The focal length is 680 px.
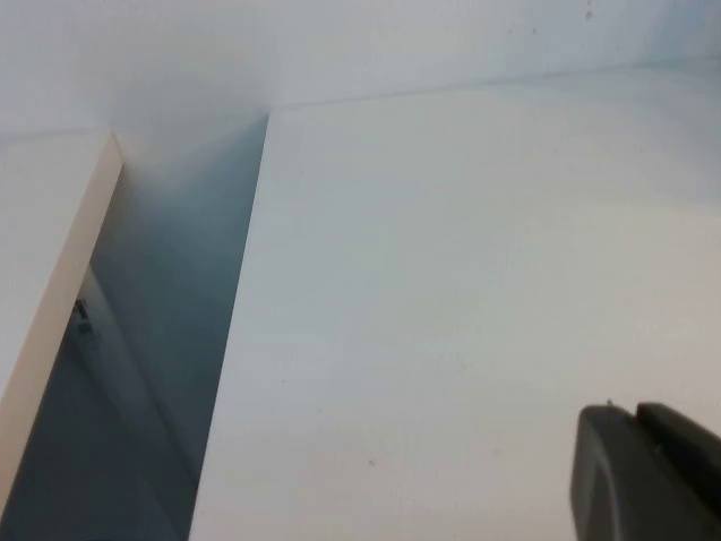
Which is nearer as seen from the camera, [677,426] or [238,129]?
[677,426]

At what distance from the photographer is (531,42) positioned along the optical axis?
55.6 centimetres

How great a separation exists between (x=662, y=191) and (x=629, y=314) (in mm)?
112

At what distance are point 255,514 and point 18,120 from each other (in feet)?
1.473

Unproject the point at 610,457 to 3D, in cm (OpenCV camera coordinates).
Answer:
(3.3, 2.5, 9.2)

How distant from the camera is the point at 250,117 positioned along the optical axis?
1.929 feet

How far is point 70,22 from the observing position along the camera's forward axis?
1.737 feet

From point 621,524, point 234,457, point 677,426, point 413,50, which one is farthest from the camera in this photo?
point 413,50

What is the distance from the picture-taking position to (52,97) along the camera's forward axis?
571 millimetres

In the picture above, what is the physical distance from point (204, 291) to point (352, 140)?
279mm

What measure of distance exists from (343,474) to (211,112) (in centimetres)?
38.3

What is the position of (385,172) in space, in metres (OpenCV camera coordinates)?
(0.018, -0.070, 0.486)

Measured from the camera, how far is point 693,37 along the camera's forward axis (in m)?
0.558

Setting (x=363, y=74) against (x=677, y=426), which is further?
(x=363, y=74)

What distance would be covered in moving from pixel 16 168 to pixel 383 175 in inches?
12.23

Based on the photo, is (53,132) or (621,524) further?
(53,132)

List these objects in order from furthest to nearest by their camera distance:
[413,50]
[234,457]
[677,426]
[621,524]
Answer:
[413,50]
[234,457]
[677,426]
[621,524]

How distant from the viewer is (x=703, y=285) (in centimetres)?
35.6

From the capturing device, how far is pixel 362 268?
0.404 m

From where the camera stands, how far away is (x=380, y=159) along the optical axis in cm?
50.3

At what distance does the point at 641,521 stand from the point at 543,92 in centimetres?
51.3

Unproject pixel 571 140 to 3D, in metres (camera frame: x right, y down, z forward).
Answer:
(0.147, -0.091, 0.482)

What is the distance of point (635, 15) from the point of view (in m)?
0.547
